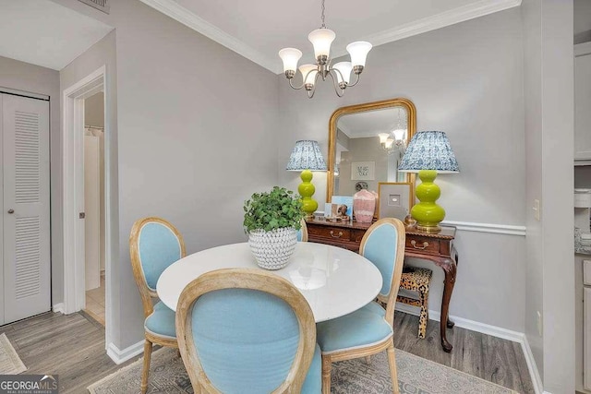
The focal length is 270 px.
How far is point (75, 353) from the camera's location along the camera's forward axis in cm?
197

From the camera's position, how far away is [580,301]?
1.49 meters

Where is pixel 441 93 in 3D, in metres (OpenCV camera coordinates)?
(1.27, -0.90, 2.37)

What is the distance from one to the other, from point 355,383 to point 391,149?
1927 mm

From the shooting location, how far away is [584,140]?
5.50 ft

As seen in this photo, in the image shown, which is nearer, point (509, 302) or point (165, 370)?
point (165, 370)

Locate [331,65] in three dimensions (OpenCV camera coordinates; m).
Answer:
(0.38, -1.42, 2.93)

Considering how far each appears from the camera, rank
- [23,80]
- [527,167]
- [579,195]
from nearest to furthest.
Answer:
[579,195] → [527,167] → [23,80]

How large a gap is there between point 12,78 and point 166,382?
2780 millimetres

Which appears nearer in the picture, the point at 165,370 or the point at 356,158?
the point at 165,370

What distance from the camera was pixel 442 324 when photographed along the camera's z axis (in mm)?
2016

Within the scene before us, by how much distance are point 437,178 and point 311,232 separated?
123cm

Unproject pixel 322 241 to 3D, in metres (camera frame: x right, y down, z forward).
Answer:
(0.26, 0.42, 2.56)

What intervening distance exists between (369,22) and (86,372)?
342cm

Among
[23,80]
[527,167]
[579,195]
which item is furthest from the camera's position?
[23,80]

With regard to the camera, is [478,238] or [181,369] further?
[478,238]

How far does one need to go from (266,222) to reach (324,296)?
1.51 feet

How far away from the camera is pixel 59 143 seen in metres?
2.58

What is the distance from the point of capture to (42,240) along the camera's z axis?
8.30 ft

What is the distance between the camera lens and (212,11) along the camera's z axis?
7.44 ft

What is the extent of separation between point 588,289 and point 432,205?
0.95 metres

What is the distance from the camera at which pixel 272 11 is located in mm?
2264

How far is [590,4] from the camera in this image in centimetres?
182
